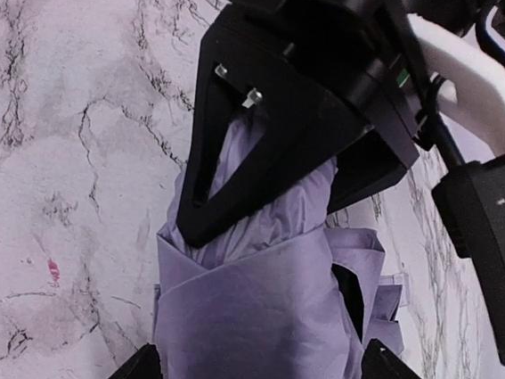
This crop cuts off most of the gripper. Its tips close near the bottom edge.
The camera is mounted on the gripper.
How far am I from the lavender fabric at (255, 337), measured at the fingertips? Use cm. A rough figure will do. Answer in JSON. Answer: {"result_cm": 1}
